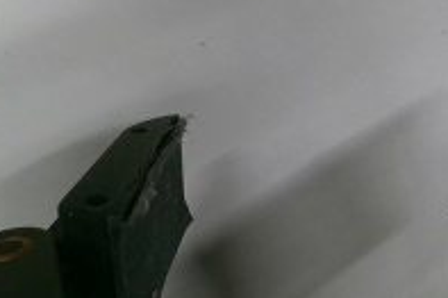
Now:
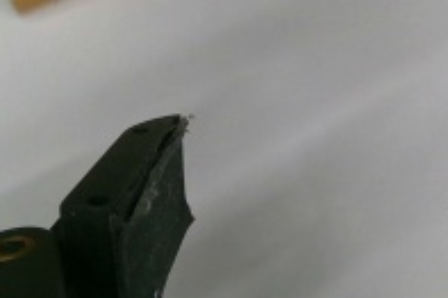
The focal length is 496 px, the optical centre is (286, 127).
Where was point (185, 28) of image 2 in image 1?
out of view
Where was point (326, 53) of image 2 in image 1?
[385, 34]
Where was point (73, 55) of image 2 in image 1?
[34, 30]
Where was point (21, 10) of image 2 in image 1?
out of view
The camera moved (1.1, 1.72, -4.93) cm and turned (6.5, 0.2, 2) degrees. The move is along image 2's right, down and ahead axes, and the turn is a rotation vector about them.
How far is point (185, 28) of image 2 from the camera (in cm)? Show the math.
Same point in image 1: out of view, so can't triangulate
Depth by eye ≈ 18.2 cm
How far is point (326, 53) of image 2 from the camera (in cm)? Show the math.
Same point in image 1: (385, 34)
Lens distortion: small
Without the rotation = (385, 34) rotated by (-6.5, -0.2, -2) degrees = (379, 88)
Shift in x = 379 - 326 = 53 px
Pixels from centre = 379 - 286 = 93 px
Depth = (focal length * move right - pixels from centre * move ahead) / shift = (496 * 1.1 - 93 * (-4.93)) / 53 = (545.6 - (-458.49)) / 53 = 1004.09 / 53 = 18.9 cm
